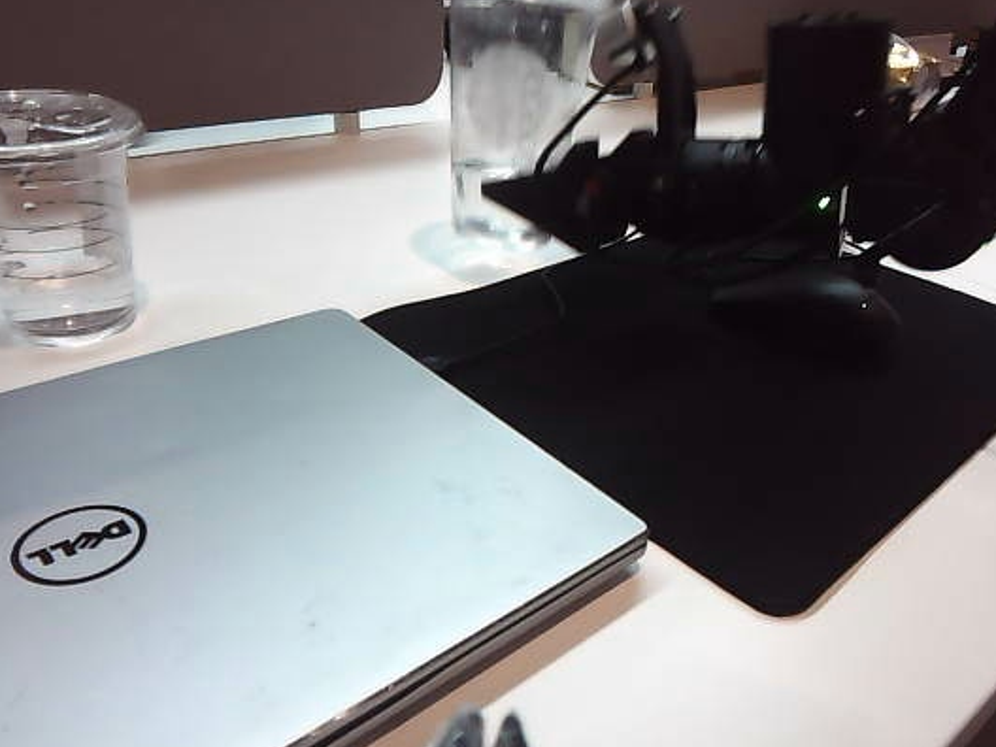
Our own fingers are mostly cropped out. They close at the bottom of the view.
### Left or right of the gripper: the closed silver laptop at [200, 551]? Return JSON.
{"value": "left"}

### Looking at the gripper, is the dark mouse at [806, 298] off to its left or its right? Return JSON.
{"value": "right"}

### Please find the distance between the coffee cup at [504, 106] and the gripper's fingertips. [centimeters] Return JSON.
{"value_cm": 44}

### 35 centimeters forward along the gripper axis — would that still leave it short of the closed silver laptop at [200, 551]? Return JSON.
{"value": false}

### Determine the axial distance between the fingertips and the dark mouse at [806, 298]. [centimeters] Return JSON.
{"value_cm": 40}

